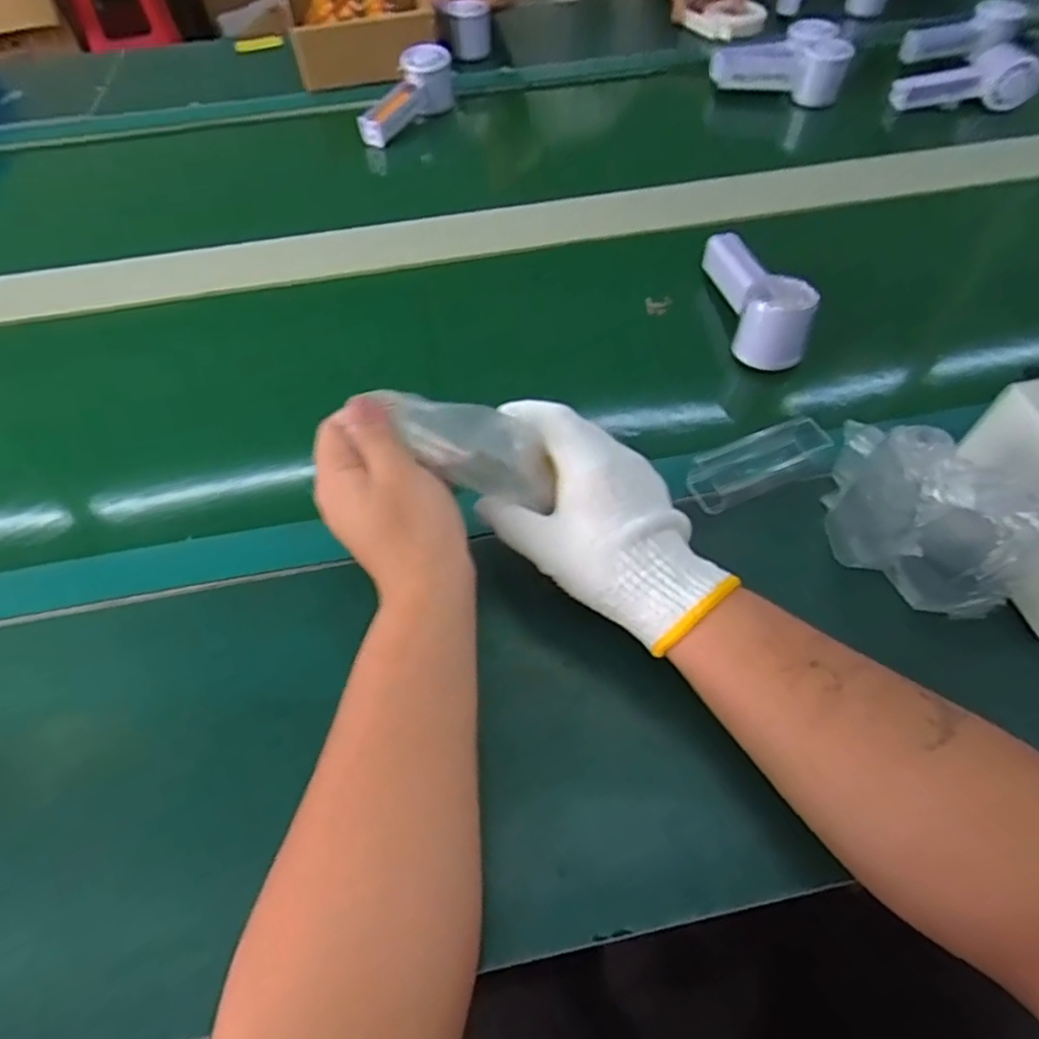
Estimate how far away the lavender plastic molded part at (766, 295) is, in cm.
55.5
